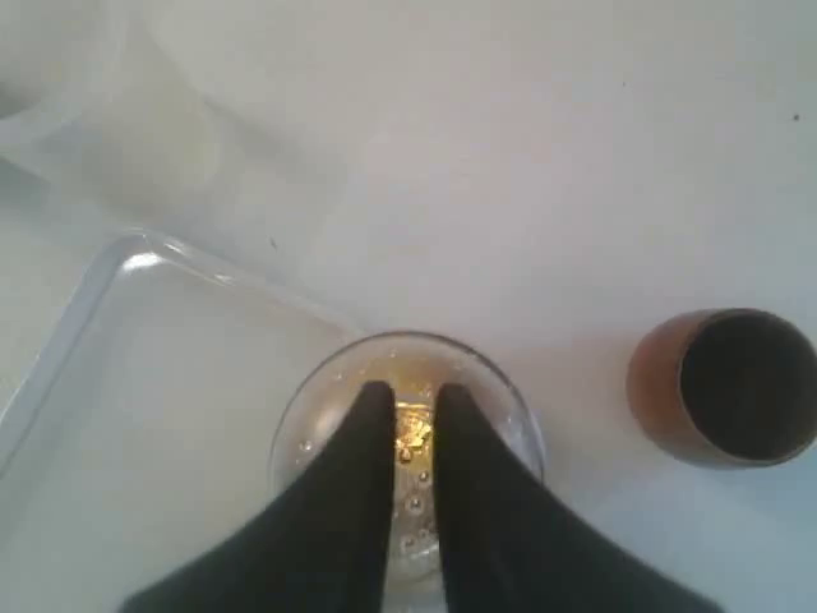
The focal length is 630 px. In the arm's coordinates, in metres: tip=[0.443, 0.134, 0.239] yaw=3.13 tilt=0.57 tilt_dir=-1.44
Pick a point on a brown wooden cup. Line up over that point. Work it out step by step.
Brown wooden cup: at (721, 382)
Going straight down, the gripper lands at: (431, 455)
Offset right in the picture ≈ 0.138 m
Offset up in the picture ≈ 0.032 m
Picture right, in the arm's axes = (cos(yaw), sin(yaw)) = (cos(3.13), sin(3.13)) = (-1.000, 0.012)
Picture up, in the arm's axes = (-sin(yaw), cos(yaw)) = (-0.012, -1.000)
Move = offset right · picture right + offset up · picture up = 0.138 · (-1.000, 0.012) + 0.032 · (-0.012, -1.000) = (-0.138, -0.030) m
New position = tip + move = (0.443, 0.134) + (-0.138, -0.030) = (0.305, 0.104) m
Length of the move = √((-0.138)² + (-0.030)²) = 0.141 m
Lined up already (within 0.02 m)? 0.141 ≥ 0.02, so no
